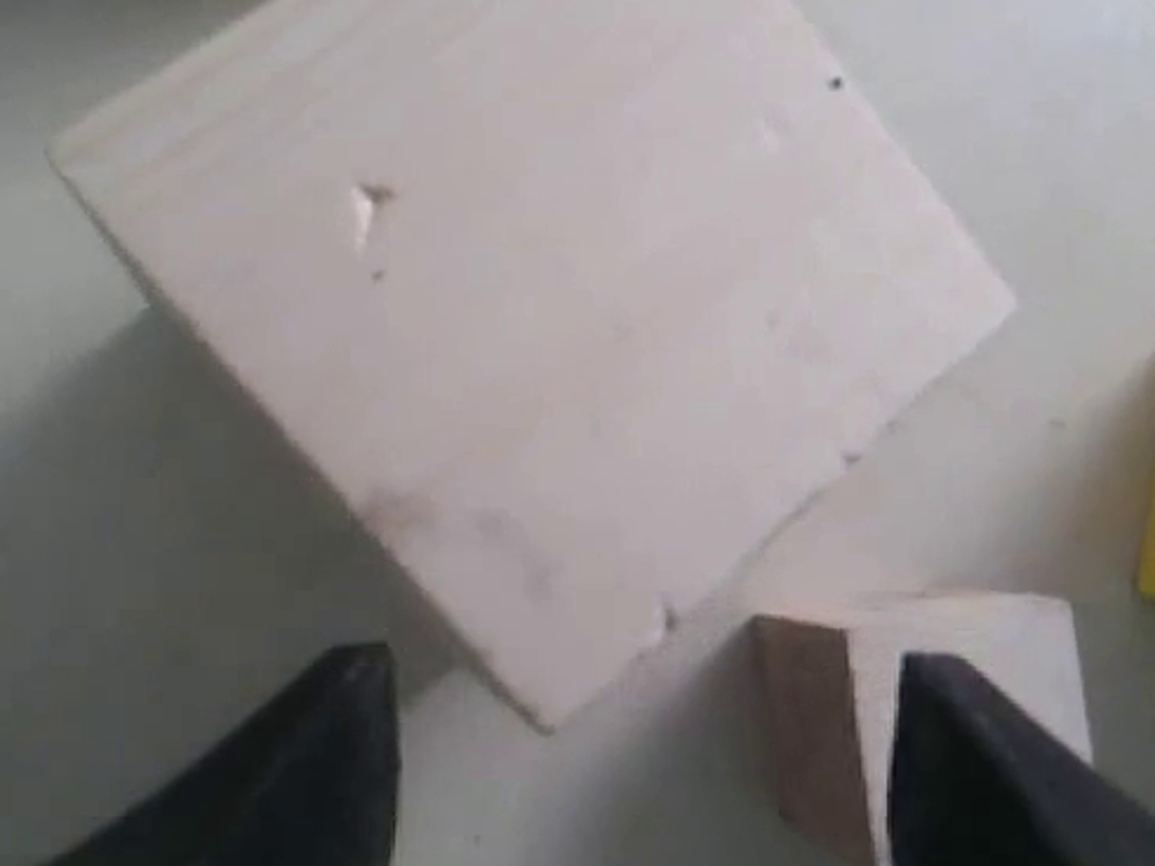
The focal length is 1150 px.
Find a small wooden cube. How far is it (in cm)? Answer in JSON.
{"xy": [831, 664], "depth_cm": 18.7}
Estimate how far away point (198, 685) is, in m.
0.189
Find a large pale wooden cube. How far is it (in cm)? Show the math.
Pixel: (528, 208)
Opposite edges: (293, 444), (808, 26)
Span in the image = sqrt((808 - 293)^2 + (444 - 26)^2) = 663 px
Real span ≈ 8.0 cm
Distance from the camera = focal length * real span / span in the image = 1150 * 8.0 / 663 = 13.9 cm
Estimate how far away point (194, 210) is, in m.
0.119
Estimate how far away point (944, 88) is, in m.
0.242
